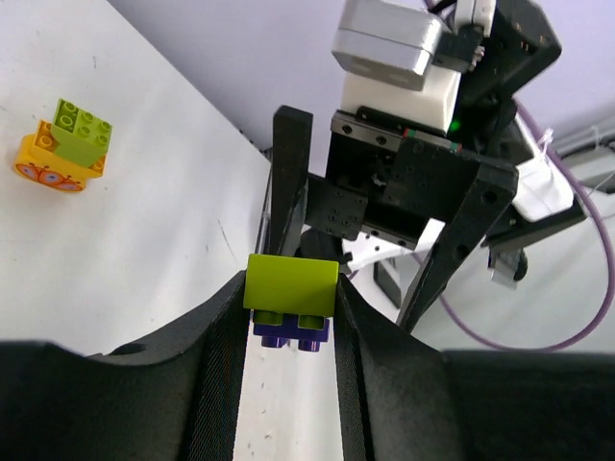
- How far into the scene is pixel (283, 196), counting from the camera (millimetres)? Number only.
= 211
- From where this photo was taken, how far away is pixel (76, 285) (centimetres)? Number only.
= 37
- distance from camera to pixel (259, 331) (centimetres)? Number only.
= 14
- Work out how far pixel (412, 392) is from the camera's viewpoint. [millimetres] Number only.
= 43
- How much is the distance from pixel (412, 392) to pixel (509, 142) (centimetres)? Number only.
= 31
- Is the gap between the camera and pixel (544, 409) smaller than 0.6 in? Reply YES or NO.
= NO
